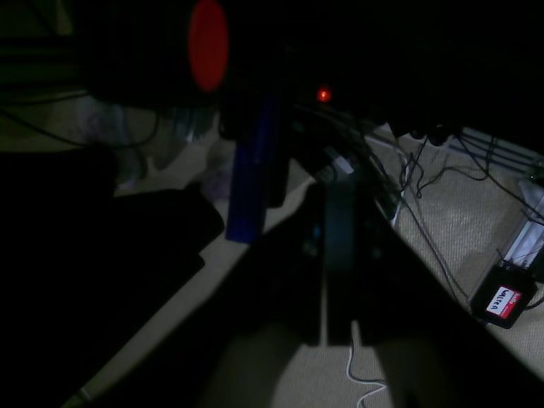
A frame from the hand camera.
- the labelled black box at column 504, row 303 distance from viewpoint: 81.3cm
- the labelled black box at column 504, row 303 ↔ the spot at pixel column 445, row 145 distance: 39.9cm
- the spot at pixel column 188, row 16 depth value: 9.4cm
- viewer distance to the spot at pixel column 434, row 236: 88.4cm
